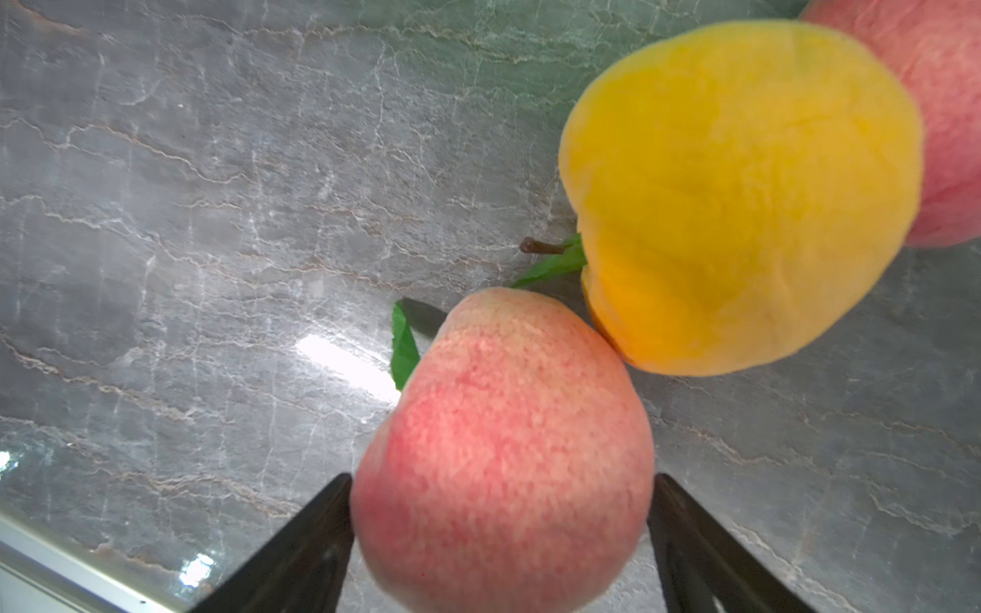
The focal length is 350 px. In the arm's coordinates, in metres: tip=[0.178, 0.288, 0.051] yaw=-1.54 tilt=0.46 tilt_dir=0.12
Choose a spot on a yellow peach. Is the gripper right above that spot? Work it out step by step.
Yellow peach: pixel (737, 195)
Where the gripper would land: (502, 435)
Error right in the picture ≈ 0.044 m
Error up in the picture ≈ 0.069 m
Picture right, in the arm's axes = (cos(yaw), sin(yaw)) = (cos(-1.54), sin(-1.54)) = (0.031, -1.000)
Picture up, in the arm's axes = (-sin(yaw), cos(yaw)) = (1.000, 0.031)
Move = error right × picture right + error up × picture up = 0.044 × (0.031, -1.000) + 0.069 × (1.000, 0.031) = (0.070, -0.042) m
Target = tip + move = (0.178, 0.288) + (0.070, -0.042) = (0.248, 0.246) m
Distance to move = √(0.070² + (-0.042)²) = 0.082 m
Lined up (within 0.02 m)? 0.082 ≥ 0.02, so no
